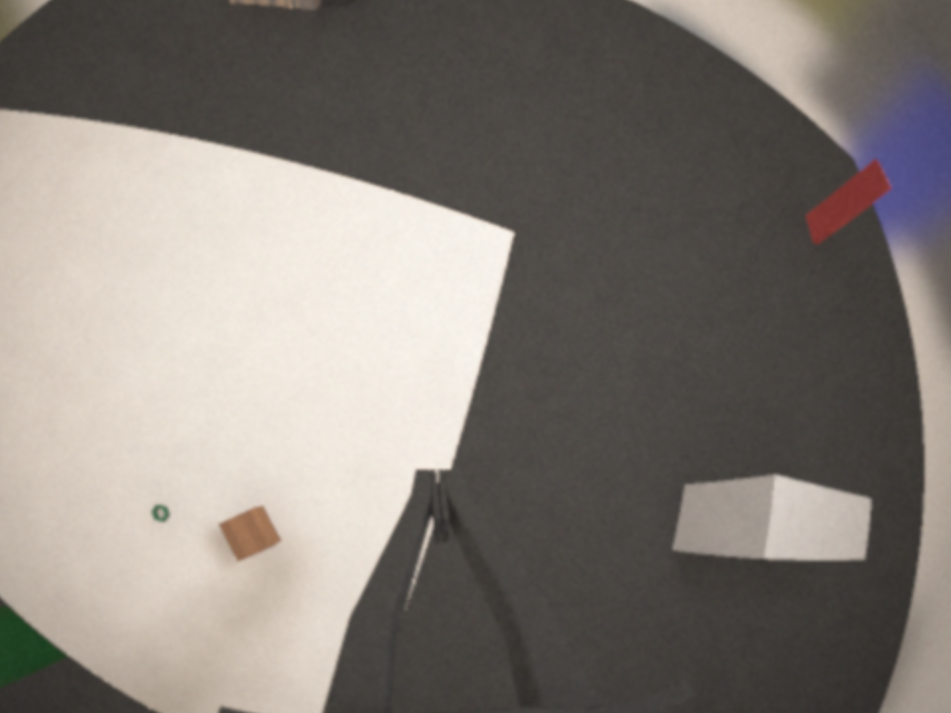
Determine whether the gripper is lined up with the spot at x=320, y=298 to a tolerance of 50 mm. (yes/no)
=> No.
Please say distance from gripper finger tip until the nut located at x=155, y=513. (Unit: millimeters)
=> Approximately 231 mm.
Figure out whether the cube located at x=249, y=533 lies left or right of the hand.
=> Left.
